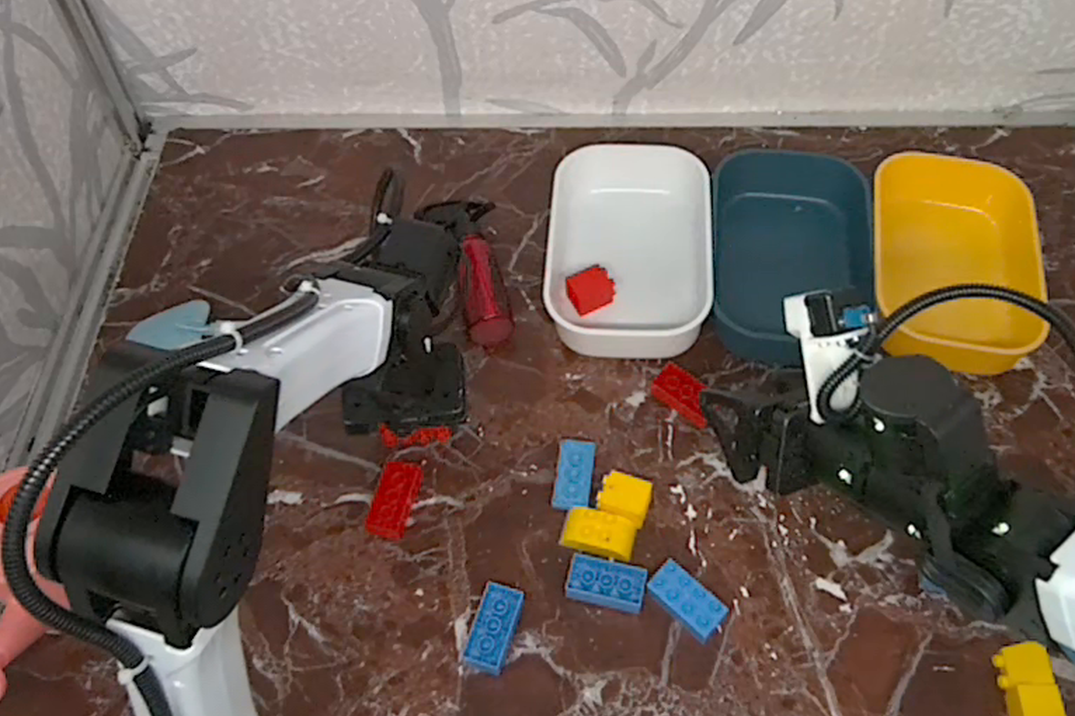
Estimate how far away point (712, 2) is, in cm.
115.2
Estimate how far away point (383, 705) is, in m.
0.82
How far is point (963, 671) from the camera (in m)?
0.84
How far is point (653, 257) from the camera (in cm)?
107.7
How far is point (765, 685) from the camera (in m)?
0.83
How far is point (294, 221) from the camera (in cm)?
114.2
